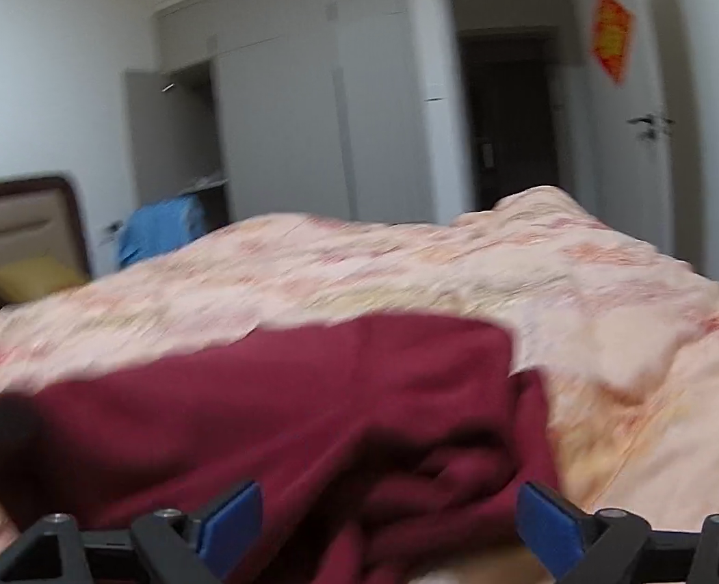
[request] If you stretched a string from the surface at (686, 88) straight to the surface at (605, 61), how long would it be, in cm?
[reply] 46
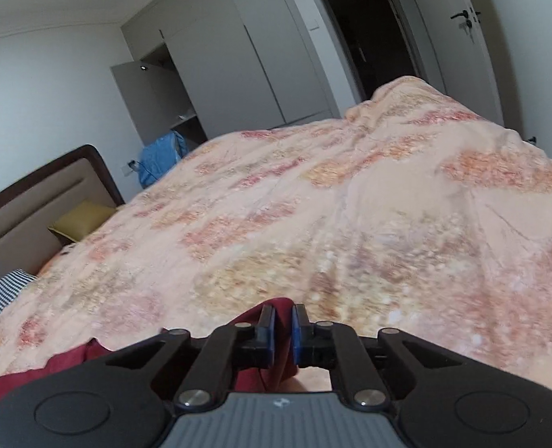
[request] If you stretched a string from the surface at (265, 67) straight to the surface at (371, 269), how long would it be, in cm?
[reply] 259
